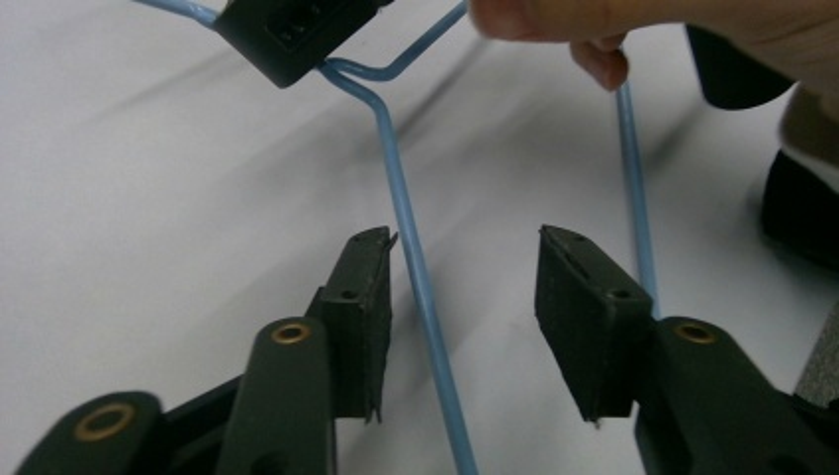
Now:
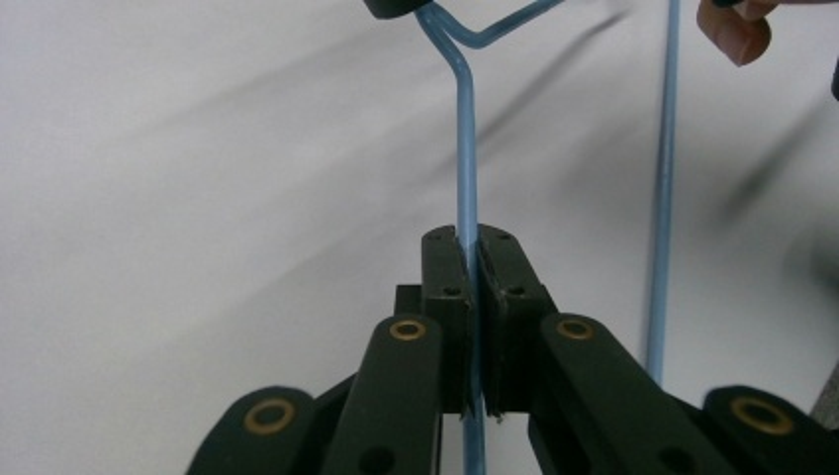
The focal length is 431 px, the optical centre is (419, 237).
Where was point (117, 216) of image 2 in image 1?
[74, 245]
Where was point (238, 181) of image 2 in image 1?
[193, 198]
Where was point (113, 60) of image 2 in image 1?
[64, 93]
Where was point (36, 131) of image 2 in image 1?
out of view
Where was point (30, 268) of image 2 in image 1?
out of view
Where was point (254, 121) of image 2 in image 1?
[207, 139]
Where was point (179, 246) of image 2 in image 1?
[137, 268]
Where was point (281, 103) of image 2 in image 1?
[234, 118]
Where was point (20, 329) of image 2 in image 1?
out of view
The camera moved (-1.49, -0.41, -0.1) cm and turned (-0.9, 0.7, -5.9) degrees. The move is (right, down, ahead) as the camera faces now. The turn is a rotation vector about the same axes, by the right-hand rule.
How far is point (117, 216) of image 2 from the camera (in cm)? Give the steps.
Same point in image 1: (74, 245)
Lens distortion: small
Without the rotation = (74, 245) rotated by (0.9, -0.7, 5.9) degrees = (66, 202)
Disparity in x = 66 − 117 = -51 px
Pixels from centre = 66 − 419 = -353 px
Depth = (focal length × move right − pixels from centre × move ahead) / disparity = (431 × (-1.49) − (-353) × (-0.1)) / (-51) = (-642.19 − 35.3) / (-51) = -677.49 / (-51) = 13.3 cm
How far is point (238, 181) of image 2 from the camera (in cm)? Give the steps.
Same point in image 1: (193, 198)
Lens distortion: small
Without the rotation = (193, 198) rotated by (0.9, -0.7, 5.9) degrees = (191, 167)
Disparity in x = 191 − 238 = -47 px
Pixels from centre = 191 − 419 = -228 px
Depth = (focal length × move right − pixels from centre × move ahead) / disparity = (431 × (-1.49) − (-228) × (-0.1)) / (-47) = (-642.19 − 22.8) / (-47) = -664.99 / (-47) = 14.1 cm
